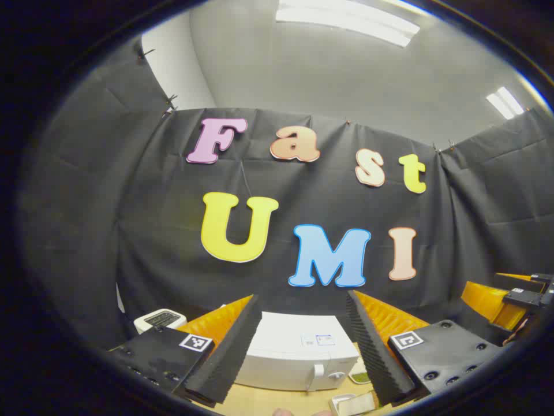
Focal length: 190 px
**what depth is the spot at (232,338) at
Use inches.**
Seen from the camera, the spot at (232,338) lies at a depth of 3.1 inches.

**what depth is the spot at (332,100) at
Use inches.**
Seen from the camera, the spot at (332,100) lies at a depth of 70.2 inches.

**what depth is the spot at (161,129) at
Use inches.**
Seen from the camera, the spot at (161,129) lies at a depth of 35.8 inches.

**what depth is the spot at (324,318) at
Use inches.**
Seen from the camera, the spot at (324,318) lies at a depth of 21.3 inches.

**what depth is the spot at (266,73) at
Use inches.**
Seen from the camera, the spot at (266,73) lies at a depth of 65.3 inches.

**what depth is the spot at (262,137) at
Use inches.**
Seen from the camera, the spot at (262,137) lies at a depth of 36.2 inches.

